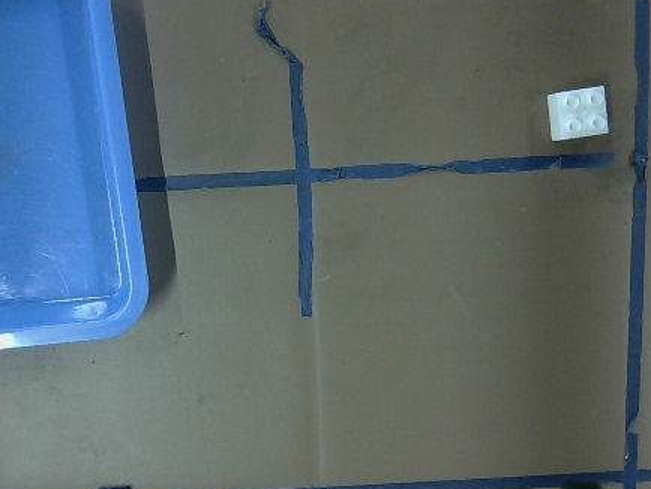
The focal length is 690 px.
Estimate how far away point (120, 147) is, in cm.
45.4
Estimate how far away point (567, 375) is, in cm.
51.2
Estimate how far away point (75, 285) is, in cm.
49.8
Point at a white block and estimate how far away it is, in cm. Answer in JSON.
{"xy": [576, 111], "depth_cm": 46.3}
